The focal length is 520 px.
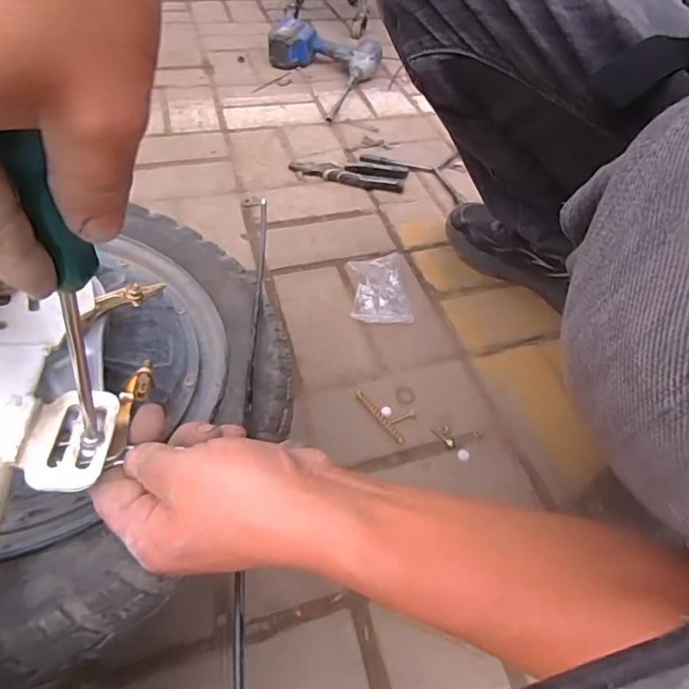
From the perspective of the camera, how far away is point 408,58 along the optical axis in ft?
1.35

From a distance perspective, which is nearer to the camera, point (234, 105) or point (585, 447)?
point (585, 447)

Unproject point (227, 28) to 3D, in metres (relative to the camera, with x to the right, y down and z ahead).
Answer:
(-0.296, -0.810, 1.258)

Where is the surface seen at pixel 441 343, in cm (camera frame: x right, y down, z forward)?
(11.9, -0.4, 61.9)

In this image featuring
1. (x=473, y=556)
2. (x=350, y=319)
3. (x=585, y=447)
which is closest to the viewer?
(x=473, y=556)

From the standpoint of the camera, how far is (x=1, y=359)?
28.0 centimetres

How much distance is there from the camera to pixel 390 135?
93.8cm

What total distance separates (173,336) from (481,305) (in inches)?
16.24

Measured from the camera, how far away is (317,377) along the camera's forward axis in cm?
58.6

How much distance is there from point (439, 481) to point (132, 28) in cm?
46.8

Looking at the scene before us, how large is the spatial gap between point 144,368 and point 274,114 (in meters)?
0.82

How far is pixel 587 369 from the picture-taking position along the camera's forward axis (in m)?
0.16

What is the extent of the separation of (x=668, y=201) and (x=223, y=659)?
434mm

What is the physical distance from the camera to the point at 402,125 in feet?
3.19

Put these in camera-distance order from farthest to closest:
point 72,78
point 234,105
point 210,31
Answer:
point 210,31 → point 234,105 → point 72,78

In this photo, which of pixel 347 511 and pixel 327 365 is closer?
pixel 347 511

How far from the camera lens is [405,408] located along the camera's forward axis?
22.01 inches

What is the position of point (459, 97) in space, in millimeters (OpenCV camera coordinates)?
(100, -214, 419)

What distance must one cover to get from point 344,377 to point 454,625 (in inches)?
14.39

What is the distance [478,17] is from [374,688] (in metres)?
0.51

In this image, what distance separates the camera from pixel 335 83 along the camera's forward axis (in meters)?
1.08

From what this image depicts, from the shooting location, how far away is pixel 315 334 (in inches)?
24.67
